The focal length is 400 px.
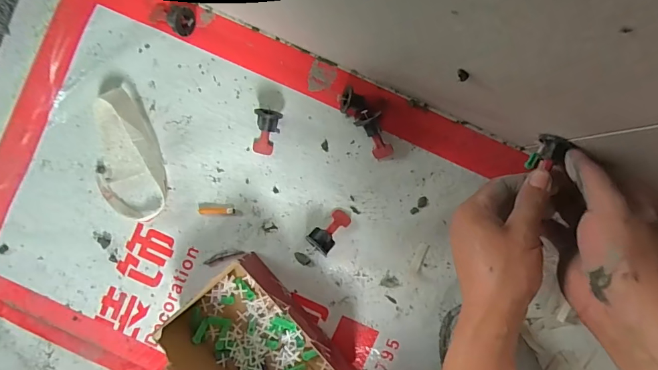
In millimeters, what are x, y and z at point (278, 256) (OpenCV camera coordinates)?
(-60, 85, 476)

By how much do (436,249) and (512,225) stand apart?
5.10 inches

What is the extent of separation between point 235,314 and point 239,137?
20.8 cm

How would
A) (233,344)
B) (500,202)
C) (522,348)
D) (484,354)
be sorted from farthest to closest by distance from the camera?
(233,344) > (522,348) > (500,202) > (484,354)

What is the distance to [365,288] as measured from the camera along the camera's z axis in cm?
47.1

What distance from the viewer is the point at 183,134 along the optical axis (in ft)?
1.566

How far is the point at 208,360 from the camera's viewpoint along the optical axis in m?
0.461

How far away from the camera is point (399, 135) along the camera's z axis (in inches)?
18.10

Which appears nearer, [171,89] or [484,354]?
[484,354]

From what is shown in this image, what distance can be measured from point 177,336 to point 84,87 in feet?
1.012

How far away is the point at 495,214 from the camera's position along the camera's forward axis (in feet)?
1.191

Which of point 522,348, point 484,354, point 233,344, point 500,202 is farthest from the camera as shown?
point 233,344

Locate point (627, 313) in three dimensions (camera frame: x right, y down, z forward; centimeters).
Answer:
(21.7, 9.3, 28.5)

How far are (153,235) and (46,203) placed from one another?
0.437ft

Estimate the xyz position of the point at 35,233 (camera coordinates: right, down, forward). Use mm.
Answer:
(-360, 59, 502)

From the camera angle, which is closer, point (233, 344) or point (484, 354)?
point (484, 354)

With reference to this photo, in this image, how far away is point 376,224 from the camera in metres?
0.466

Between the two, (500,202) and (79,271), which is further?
(79,271)

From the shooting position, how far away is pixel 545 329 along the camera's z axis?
456mm

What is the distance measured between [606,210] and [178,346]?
43.1 cm

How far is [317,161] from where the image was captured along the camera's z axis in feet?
1.533

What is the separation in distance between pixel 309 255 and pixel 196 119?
0.209 m

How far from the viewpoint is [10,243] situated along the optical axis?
1.659ft
